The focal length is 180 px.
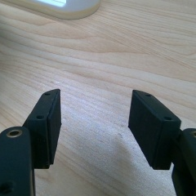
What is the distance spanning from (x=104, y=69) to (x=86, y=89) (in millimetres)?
27

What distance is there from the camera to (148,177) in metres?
0.110

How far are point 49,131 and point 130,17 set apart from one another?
175 millimetres

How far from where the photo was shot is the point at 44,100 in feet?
0.284

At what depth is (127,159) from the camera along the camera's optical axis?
115 millimetres

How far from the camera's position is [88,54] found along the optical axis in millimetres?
168

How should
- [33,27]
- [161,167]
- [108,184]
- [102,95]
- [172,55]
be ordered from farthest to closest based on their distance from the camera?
1. [33,27]
2. [172,55]
3. [102,95]
4. [108,184]
5. [161,167]

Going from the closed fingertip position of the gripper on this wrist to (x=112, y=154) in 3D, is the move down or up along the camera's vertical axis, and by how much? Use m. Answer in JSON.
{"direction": "down", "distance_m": 0.030}

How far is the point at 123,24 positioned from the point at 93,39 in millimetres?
42

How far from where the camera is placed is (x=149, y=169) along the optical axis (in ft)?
0.369

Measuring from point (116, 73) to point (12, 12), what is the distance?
0.508ft

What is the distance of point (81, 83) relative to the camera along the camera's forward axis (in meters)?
0.148

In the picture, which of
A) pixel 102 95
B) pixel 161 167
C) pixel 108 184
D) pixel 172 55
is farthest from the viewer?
pixel 172 55

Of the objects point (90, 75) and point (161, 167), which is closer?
point (161, 167)

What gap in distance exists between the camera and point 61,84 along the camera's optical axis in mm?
147

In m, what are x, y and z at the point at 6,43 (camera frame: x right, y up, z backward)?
(-0.094, 0.056, -0.175)

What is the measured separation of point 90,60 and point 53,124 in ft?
0.321

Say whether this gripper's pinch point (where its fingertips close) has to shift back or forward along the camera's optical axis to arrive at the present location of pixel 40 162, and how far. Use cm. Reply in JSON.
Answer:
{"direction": "back", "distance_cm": 3.9}

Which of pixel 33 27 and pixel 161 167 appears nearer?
pixel 161 167

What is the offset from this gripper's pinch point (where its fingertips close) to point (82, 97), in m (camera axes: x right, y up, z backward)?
(-0.010, 0.007, -0.028)

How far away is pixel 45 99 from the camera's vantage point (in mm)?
88

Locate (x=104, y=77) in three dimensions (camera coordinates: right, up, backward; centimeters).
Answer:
(0.6, 1.8, -15.3)

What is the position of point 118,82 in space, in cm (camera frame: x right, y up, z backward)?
(1.7, 1.3, -14.9)

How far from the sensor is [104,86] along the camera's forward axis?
5.79 inches

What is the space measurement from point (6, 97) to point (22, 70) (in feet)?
0.098

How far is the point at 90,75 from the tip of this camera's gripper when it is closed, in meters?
0.048

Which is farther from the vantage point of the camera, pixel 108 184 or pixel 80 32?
pixel 80 32
